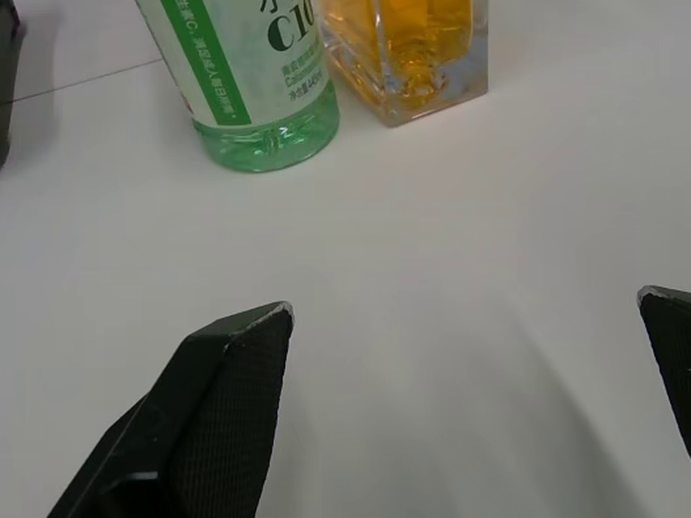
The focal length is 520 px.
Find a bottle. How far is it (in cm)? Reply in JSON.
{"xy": [228, 15], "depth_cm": 17.0}
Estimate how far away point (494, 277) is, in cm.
16.4
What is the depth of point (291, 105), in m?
0.198
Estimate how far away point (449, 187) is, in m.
0.195
